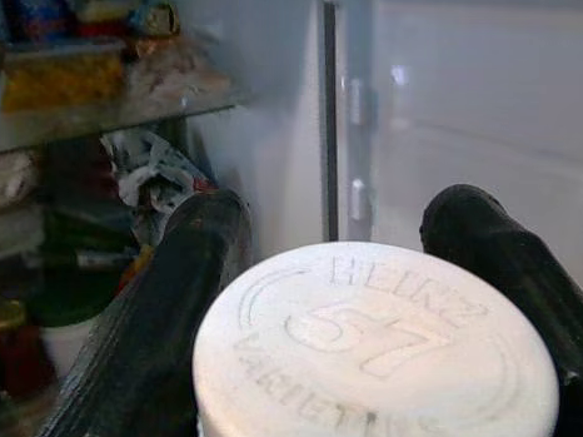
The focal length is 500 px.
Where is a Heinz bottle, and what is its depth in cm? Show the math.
Position in the image: (374, 366)
Endpoints: (194, 363), (551, 363)
Size in pixels = 551 - 194 = 357 px
True size ~ 4.0 cm
Depth = focal length * true size / size in pixels = 500 * 4.0 / 357 = 5.6 cm
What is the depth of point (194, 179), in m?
0.589
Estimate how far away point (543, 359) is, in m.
0.057
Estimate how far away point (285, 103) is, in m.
0.488
